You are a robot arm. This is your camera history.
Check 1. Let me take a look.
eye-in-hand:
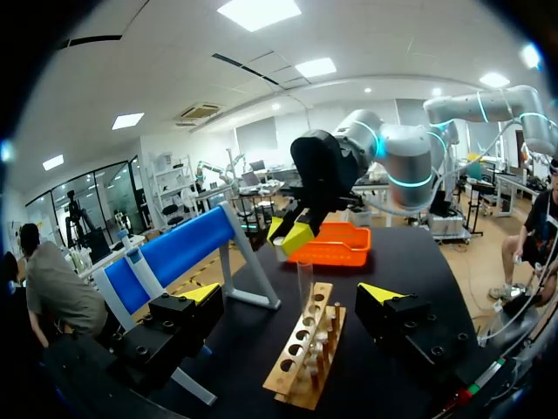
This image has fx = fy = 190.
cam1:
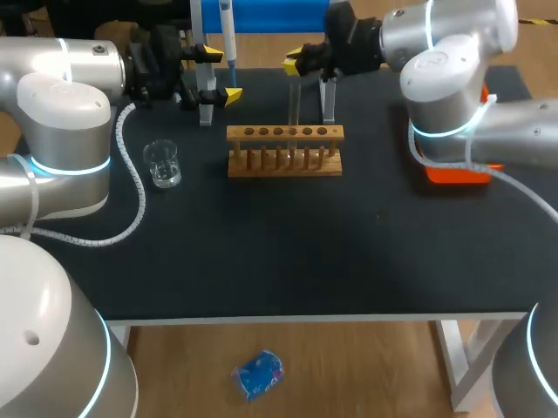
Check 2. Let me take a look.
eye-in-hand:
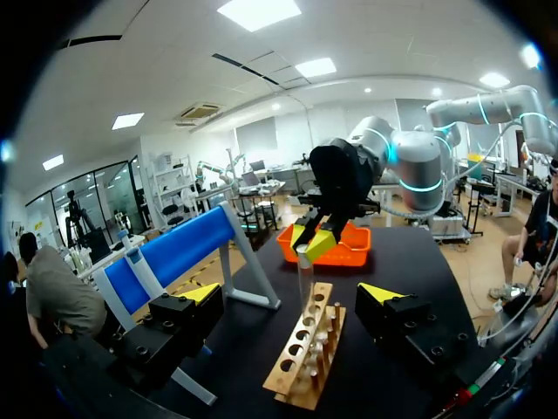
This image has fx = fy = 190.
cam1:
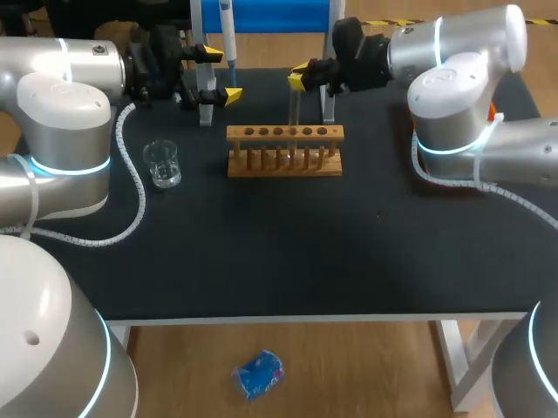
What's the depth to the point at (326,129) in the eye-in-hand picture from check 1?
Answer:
4.84 m.
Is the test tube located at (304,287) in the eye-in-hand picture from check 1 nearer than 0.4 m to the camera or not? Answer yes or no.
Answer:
Yes.
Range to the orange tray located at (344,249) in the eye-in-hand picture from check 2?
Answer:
0.50 m.
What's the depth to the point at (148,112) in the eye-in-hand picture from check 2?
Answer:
2.28 m.
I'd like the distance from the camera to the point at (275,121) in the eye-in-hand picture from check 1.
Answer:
5.37 m.
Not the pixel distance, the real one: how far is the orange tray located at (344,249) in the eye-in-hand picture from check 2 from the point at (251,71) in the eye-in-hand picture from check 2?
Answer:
2.98 m.
